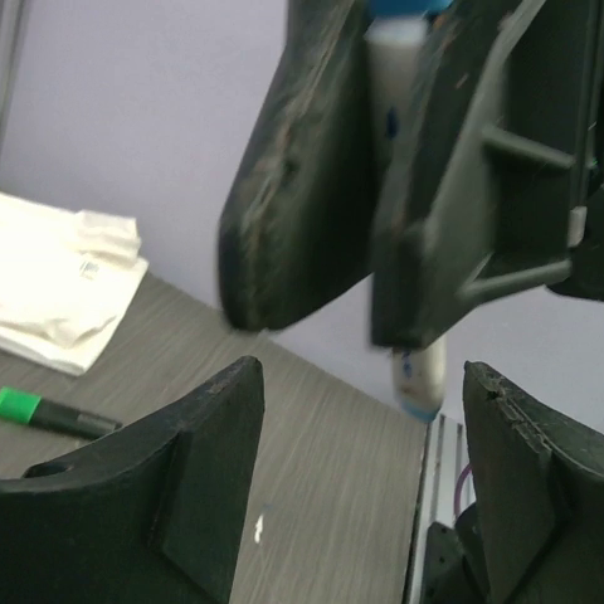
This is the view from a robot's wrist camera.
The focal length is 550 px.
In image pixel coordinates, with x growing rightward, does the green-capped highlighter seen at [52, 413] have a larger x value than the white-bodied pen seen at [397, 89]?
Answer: no
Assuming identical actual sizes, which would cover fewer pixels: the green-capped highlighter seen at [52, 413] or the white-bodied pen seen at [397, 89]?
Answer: the green-capped highlighter
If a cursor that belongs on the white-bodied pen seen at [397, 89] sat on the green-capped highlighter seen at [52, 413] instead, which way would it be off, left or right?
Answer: left
